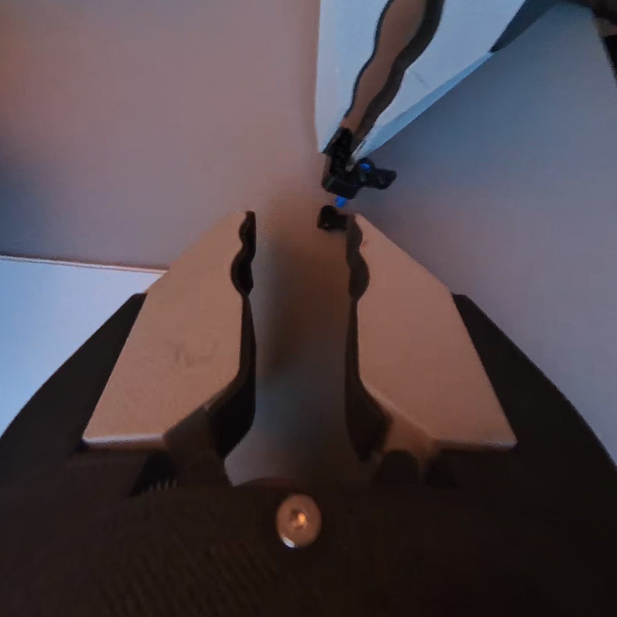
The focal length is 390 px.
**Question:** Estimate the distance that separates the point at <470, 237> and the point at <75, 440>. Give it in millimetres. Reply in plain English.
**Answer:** 173 mm

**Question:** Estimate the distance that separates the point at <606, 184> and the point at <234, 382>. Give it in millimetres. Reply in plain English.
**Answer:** 233 mm

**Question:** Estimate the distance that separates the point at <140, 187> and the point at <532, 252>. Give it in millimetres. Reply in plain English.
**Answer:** 185 mm

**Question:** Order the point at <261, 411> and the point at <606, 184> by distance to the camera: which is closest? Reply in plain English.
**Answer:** The point at <261, 411>, by the look of it.

